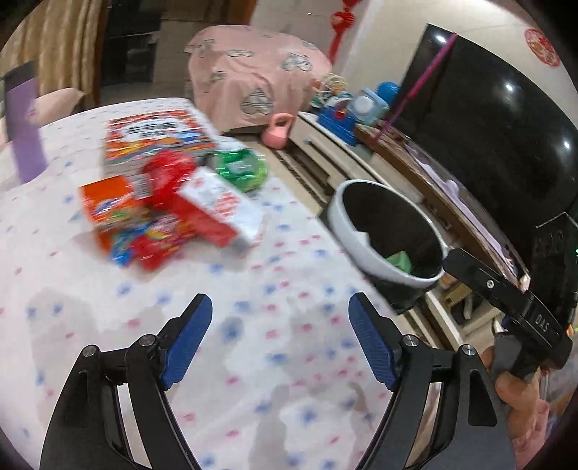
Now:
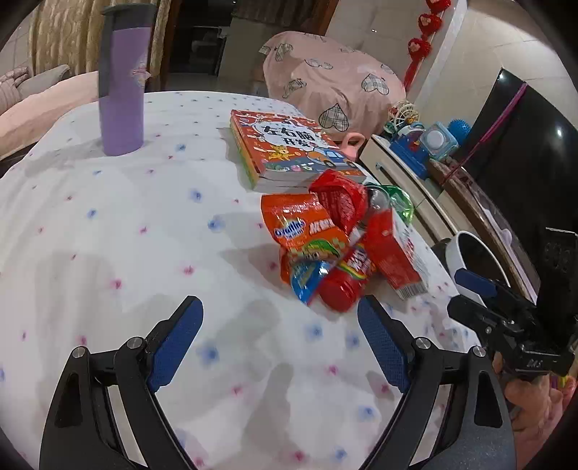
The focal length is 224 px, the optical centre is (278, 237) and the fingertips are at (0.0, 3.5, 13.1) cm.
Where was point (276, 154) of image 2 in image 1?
[128, 149]
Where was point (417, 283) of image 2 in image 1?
[238, 236]
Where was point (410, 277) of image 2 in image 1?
[224, 231]
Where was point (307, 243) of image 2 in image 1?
[109, 216]
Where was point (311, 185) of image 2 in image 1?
[143, 168]
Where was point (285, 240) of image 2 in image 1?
[97, 217]
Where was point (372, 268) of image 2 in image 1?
[185, 228]
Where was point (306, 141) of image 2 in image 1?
[166, 130]
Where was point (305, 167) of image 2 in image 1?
[148, 154]
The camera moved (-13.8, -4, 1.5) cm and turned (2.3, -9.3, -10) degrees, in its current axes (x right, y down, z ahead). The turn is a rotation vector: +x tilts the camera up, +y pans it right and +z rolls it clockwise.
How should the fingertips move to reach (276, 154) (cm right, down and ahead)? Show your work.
In image 1: (128, 149)
Lens distortion: too large to triangulate
Estimated depth ≈ 24.9 cm
Right of the camera ≈ -0.1 cm
Down from the camera ≈ -9.7 cm
Offset = (right, down, depth) - fingertips = (-0.1, -9.7, 24.9) - (0.0, 3.5, 13.1) = (-0.1, -13.2, 11.8) cm
Would the fingertips close on that exact spot? no
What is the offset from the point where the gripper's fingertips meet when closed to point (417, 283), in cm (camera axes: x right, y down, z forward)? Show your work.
In image 1: (238, 236)
Lens distortion: too large to triangulate
Estimated depth ≈ 18.2 cm
Right of the camera ≈ 13.5 cm
Down from the camera ≈ 4.5 cm
Offset = (right, down, depth) - fingertips = (13.5, 4.5, 18.2) - (0.0, 3.5, 13.1) = (13.5, 1.0, 5.1) cm
Would the fingertips close on that exact spot? no
